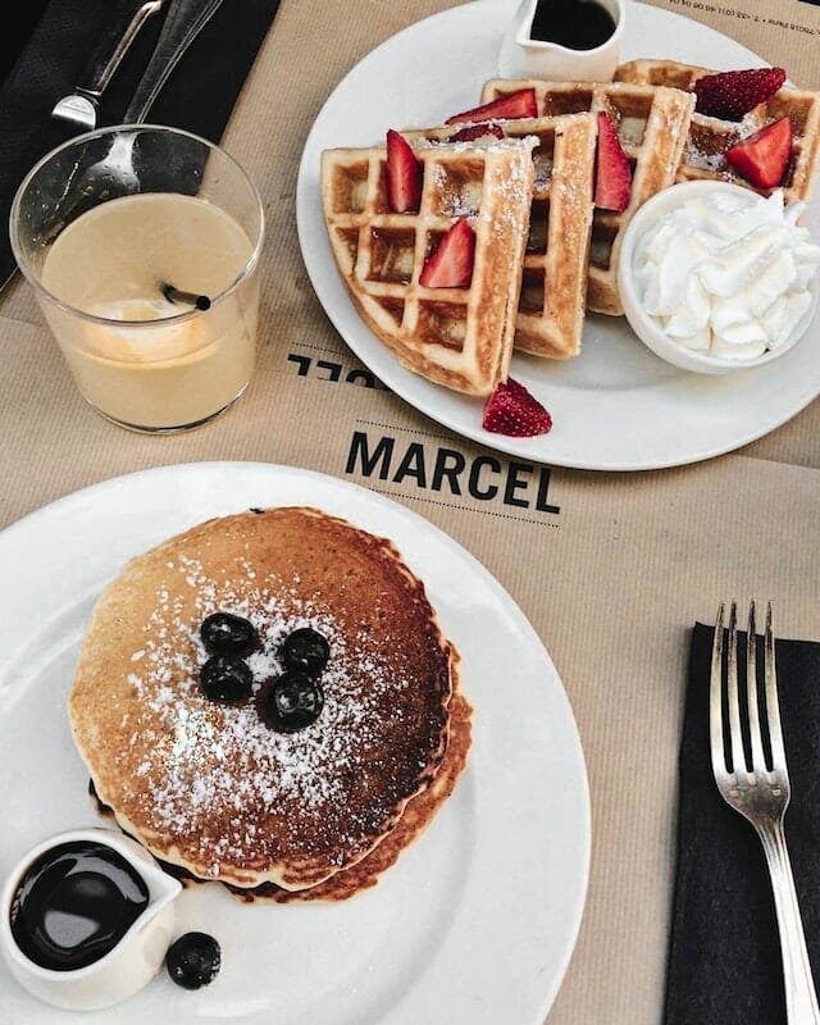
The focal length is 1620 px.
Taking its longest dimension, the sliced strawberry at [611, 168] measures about 3.5 centimetres.
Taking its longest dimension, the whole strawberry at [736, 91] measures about 3.4 centimetres.
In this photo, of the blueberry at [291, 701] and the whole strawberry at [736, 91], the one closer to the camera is the blueberry.
